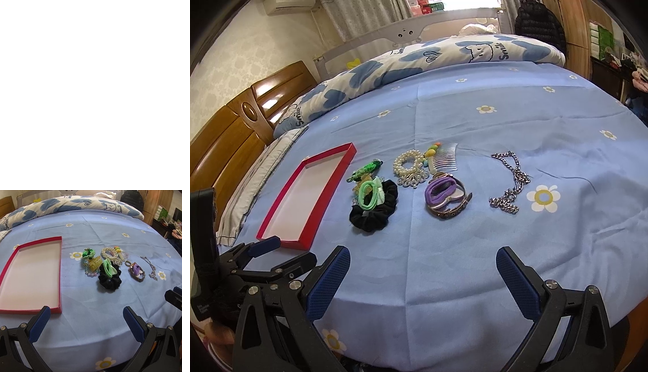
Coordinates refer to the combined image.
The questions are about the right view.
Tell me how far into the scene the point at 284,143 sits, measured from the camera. Around 67.9 cm.
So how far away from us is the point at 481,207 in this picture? 21.6 cm from the camera.
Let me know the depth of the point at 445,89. Maybe 54.8 cm.
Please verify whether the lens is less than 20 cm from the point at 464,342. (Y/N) Y
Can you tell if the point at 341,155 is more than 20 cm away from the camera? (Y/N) Y
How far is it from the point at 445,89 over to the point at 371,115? About 28.1 cm.
